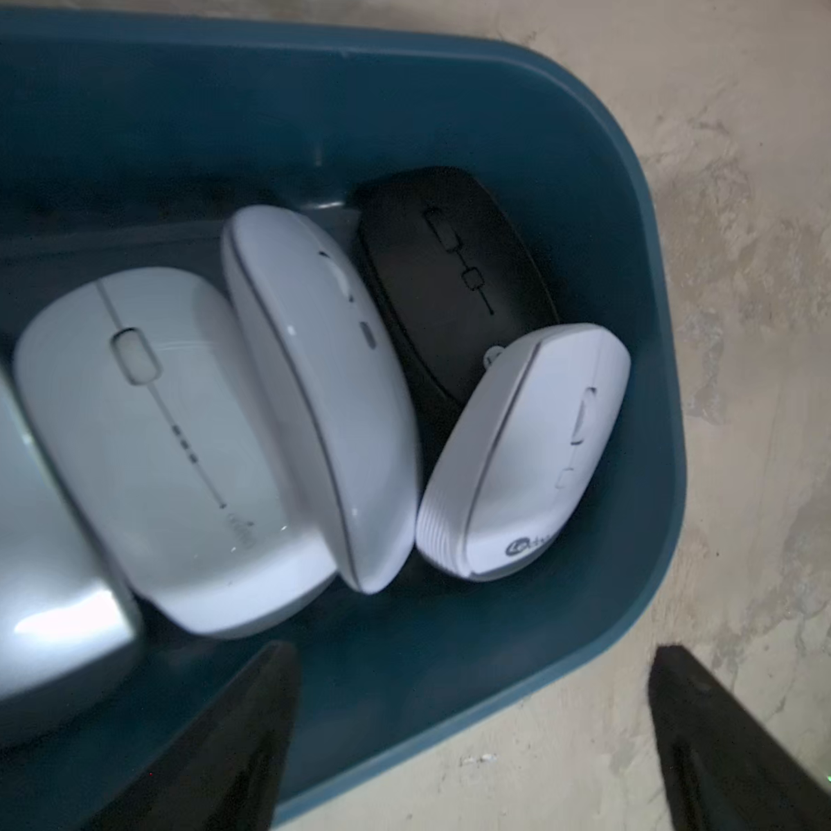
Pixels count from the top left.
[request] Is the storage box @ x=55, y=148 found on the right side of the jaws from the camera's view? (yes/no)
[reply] No
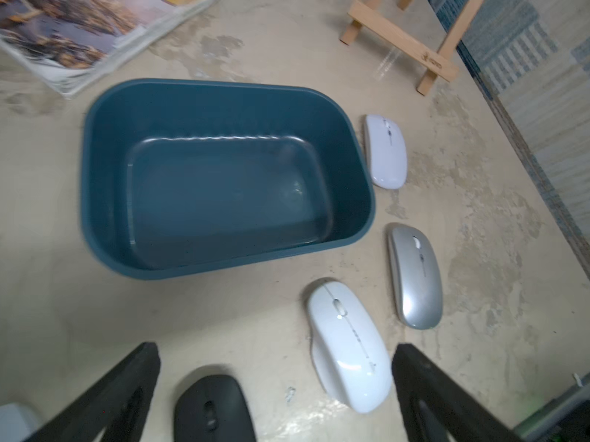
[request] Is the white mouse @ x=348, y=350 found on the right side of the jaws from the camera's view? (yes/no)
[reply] Yes
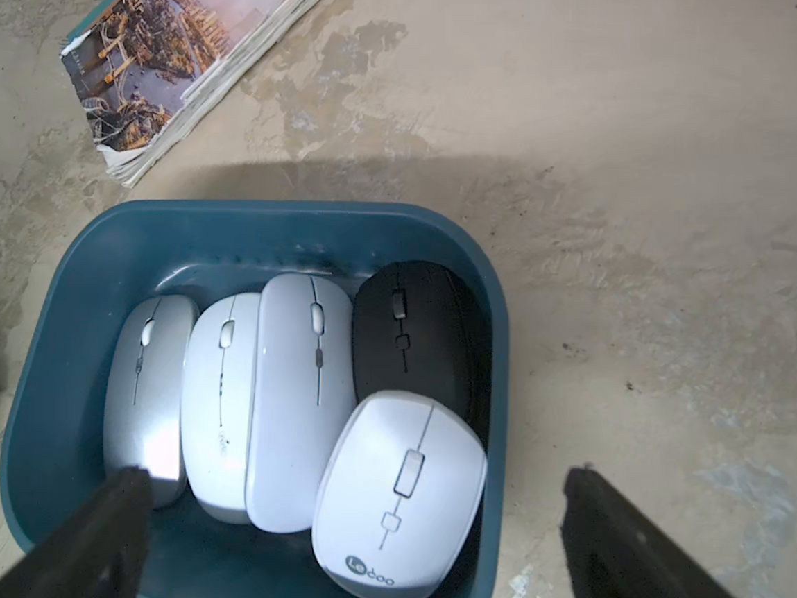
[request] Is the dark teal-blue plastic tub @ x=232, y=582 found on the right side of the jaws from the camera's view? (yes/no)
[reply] No
